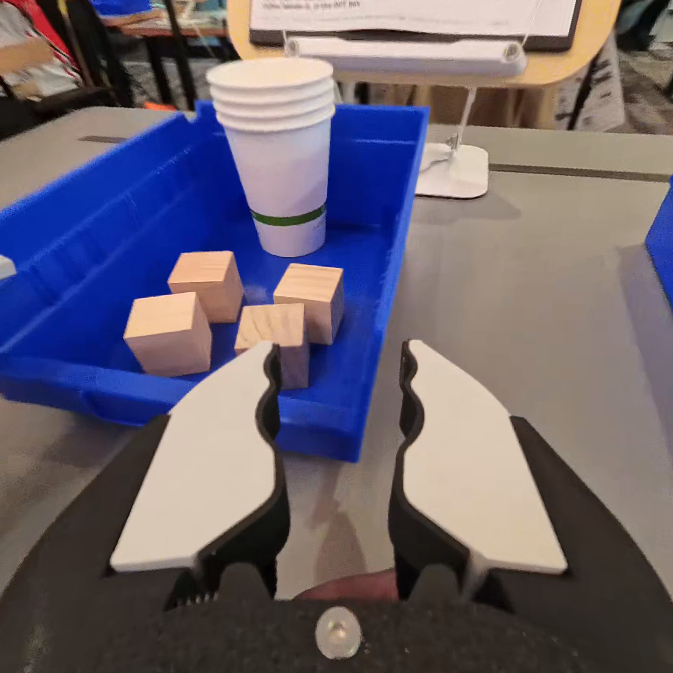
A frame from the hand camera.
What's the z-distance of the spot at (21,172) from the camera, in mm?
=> 543
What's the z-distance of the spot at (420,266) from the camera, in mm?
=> 346
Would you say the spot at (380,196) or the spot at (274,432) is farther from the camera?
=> spot at (380,196)
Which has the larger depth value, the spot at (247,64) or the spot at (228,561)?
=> spot at (247,64)
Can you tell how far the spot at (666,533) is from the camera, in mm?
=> 168
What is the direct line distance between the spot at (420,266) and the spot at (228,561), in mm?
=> 316
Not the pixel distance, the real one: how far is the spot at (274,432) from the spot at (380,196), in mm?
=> 320
